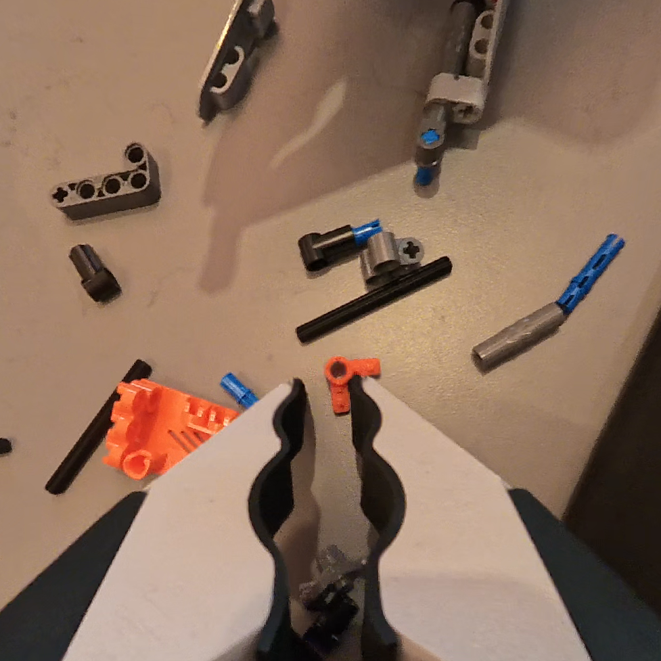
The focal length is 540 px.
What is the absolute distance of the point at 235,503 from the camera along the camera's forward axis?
87mm

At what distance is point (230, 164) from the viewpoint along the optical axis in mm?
178

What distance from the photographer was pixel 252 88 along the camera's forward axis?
184 mm

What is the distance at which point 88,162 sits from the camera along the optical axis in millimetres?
184

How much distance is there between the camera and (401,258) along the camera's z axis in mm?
153

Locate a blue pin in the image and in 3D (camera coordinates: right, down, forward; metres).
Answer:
[237,385], at (-0.026, 0.018, 0.151)

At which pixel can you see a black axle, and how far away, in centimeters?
(373, 298), 15.5 centimeters

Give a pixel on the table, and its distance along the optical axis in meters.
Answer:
(33, 73), 0.196 meters

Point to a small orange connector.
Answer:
(346,379)

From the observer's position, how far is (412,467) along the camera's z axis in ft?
0.32

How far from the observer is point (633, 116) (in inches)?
6.55

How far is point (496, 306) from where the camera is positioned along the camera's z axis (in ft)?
0.51
